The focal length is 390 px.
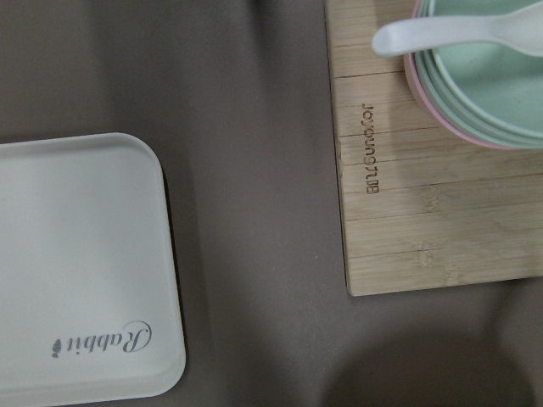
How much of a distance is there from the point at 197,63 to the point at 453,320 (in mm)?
308

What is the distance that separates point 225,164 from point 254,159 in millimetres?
24

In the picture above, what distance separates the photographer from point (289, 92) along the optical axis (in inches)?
12.49

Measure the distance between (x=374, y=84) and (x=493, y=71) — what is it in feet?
0.268

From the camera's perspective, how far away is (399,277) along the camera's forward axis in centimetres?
32.1

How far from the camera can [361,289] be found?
322 millimetres

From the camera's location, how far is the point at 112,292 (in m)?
0.335

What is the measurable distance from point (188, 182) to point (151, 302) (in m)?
0.108

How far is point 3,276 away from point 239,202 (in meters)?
0.210

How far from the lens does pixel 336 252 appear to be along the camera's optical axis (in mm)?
334

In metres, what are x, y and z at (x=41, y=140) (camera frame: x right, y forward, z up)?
(-0.187, 0.316, 0.050)

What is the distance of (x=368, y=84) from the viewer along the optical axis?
0.302m

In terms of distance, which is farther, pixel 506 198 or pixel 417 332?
pixel 417 332

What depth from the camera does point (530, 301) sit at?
34.3 cm

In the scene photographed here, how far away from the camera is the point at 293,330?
0.342 metres

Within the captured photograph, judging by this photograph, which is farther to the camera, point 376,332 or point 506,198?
point 376,332

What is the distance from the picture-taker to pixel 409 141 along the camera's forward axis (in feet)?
1.008

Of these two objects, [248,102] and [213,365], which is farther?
[213,365]

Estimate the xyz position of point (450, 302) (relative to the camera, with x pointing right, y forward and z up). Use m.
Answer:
(0.154, 0.341, -0.087)

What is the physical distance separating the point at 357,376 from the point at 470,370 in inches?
3.99

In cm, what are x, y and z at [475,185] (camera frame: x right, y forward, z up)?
(16.2, 31.3, 1.4)
